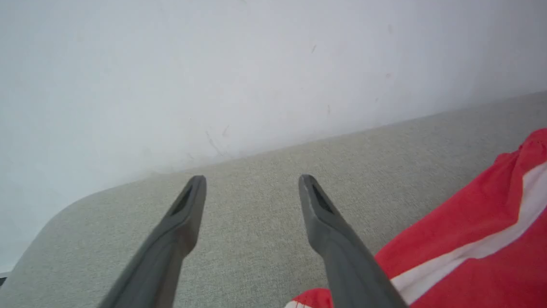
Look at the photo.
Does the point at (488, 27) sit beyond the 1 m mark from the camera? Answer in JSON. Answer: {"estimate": false}
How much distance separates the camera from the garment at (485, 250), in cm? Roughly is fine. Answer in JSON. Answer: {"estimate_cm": 18}
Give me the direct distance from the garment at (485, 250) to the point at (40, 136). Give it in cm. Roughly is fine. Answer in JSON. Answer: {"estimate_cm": 65}
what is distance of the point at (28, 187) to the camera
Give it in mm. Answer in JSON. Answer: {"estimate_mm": 472}
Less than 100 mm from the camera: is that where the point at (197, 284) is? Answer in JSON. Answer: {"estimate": false}
